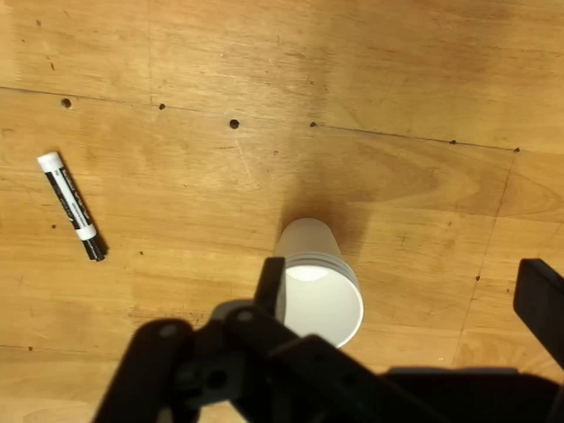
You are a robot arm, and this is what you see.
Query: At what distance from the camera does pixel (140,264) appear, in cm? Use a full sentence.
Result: Pixel (140,264) has a depth from the camera of 49.4 centimetres.
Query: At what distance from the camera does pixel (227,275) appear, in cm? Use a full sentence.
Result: Pixel (227,275) has a depth from the camera of 49.5 centimetres.
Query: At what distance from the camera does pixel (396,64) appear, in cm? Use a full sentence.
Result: Pixel (396,64) has a depth from the camera of 40.1 centimetres.
